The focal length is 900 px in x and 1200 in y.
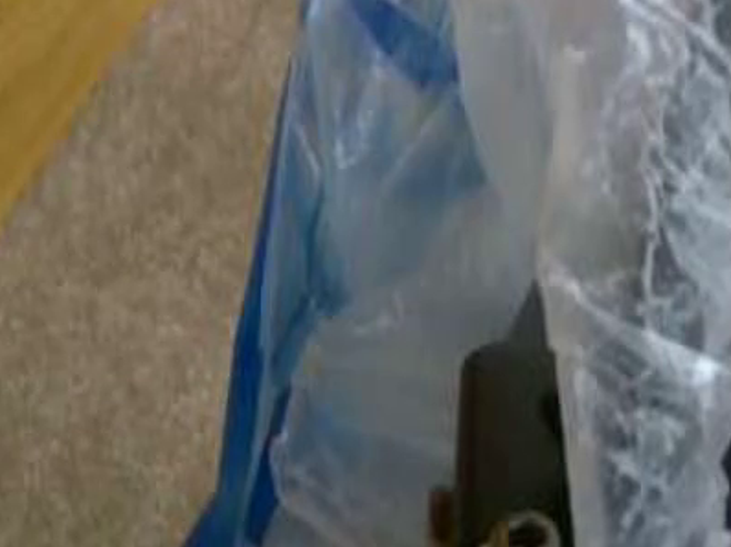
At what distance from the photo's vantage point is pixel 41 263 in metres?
0.442

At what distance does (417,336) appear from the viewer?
0.560 ft

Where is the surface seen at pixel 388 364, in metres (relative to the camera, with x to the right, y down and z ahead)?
(0.005, 0.013, 0.177)

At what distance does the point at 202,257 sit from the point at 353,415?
0.950ft

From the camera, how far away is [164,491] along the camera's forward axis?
0.399 metres

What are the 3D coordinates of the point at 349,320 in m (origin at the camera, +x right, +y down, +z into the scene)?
(-0.002, 0.007, 0.186)

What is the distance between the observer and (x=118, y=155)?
48.2 centimetres

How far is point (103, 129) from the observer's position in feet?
1.598

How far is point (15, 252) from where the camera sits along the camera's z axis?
0.443 meters

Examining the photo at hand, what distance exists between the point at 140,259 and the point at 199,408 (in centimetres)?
6.9

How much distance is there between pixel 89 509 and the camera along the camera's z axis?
39.0 centimetres

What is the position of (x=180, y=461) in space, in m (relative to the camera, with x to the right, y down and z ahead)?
(-0.079, 0.062, 0.406)

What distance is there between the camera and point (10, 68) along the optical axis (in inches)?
16.87

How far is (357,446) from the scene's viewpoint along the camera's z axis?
0.183 meters
